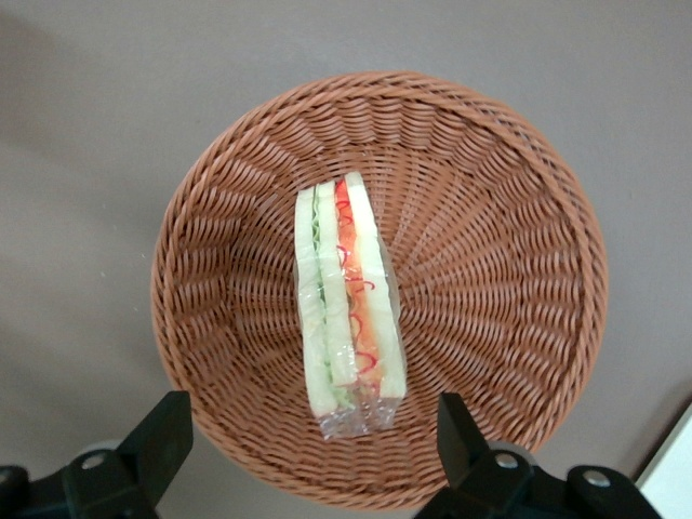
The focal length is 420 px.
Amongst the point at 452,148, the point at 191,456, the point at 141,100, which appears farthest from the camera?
the point at 191,456

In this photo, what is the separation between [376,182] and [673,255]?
0.767ft

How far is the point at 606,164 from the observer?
0.305 m

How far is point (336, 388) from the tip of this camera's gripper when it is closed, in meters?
0.039

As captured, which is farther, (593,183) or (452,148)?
(593,183)

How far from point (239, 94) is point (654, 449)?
0.434 m

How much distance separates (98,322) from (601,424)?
16.43 inches

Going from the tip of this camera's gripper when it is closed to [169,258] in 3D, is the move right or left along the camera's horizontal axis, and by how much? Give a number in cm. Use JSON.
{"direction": "left", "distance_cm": 10.1}

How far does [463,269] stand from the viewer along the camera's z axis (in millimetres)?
302

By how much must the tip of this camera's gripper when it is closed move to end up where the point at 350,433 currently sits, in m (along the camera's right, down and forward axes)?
(0.013, 0.027, 0.036)

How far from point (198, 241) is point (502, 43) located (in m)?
0.249

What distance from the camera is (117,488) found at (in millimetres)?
93

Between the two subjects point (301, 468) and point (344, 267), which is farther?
point (301, 468)

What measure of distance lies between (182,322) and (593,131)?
32.0 centimetres

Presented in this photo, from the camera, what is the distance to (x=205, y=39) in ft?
0.960

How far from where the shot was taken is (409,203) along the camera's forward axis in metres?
0.295

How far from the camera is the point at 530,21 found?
0.288 metres

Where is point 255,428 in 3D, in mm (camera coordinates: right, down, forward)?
(-68, 119, 303)

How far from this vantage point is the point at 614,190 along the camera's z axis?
0.308m

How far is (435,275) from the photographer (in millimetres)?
303

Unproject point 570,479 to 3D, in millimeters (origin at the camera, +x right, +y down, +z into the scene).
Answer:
(51, 50, 97)

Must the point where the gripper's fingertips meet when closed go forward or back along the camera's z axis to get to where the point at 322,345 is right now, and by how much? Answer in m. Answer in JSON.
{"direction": "forward", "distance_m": 0.050}

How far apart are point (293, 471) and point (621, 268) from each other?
28.8cm

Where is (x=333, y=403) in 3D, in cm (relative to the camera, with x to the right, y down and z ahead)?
(-0.7, 6.6, 20.0)

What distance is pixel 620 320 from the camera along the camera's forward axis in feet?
1.073

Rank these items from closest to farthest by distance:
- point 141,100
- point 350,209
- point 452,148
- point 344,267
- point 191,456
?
point 344,267
point 350,209
point 452,148
point 141,100
point 191,456
